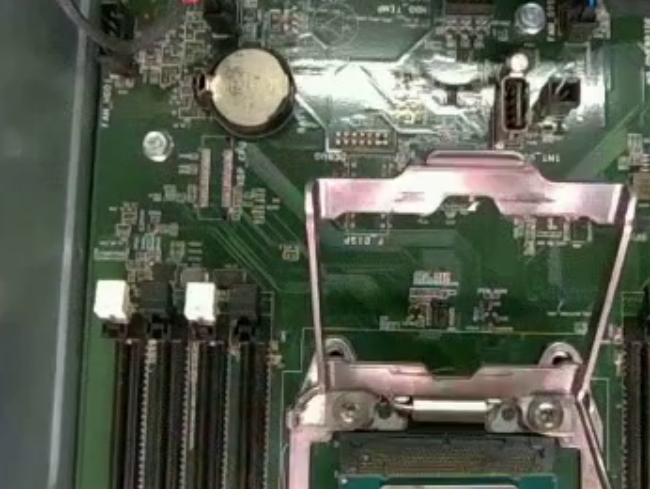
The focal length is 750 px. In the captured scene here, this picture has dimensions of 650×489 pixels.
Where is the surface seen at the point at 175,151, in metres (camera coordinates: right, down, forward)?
(-0.038, -0.024, 0.194)

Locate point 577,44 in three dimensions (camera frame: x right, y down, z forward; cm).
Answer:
(6.5, -5.2, 18.8)

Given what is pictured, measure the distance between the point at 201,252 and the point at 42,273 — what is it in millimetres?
37

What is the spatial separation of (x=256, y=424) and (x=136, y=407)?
0.029 metres

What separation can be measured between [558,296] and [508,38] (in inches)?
2.67

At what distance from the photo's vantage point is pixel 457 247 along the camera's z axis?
0.604 feet

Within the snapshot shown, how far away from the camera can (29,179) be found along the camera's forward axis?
0.169 metres

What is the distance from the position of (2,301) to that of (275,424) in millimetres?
67

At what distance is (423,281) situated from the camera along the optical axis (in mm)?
184

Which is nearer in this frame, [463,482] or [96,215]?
[463,482]

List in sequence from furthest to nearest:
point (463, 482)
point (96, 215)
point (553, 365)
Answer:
point (96, 215) → point (553, 365) → point (463, 482)

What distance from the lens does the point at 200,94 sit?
0.616ft

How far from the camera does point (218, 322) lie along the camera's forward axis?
0.593 ft

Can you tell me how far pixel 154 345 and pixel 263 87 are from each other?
2.71 inches

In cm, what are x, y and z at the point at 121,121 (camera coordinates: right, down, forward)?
(-5.2, -3.1, 19.6)

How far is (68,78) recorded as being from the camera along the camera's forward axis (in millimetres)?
188

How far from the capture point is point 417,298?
7.23 inches

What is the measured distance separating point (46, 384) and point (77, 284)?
1.01 inches

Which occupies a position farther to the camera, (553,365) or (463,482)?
(553,365)

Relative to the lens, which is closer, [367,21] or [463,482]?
[463,482]

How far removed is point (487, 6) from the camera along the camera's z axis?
187mm

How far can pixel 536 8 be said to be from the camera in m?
0.188

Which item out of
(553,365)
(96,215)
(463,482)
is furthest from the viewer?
(96,215)
